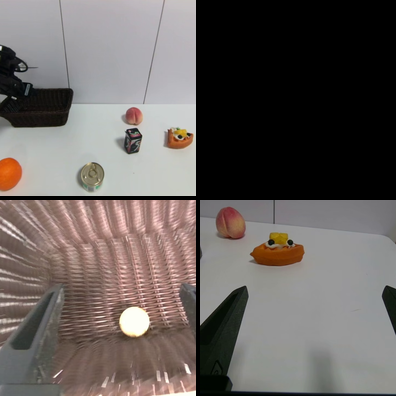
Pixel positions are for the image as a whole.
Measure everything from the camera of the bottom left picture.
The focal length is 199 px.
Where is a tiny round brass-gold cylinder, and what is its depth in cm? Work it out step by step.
Position in the image: (134, 321)
Edge pixels: (119, 321), (150, 321)
Apparent size = 150 - 119 = 31 px
True size: about 3.9 cm
Depth = focal length * true size / apparent size = 199 * 3.9 / 31 = 25.0 cm
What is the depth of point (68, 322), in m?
0.274
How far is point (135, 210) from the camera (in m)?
0.242
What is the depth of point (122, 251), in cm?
27.8
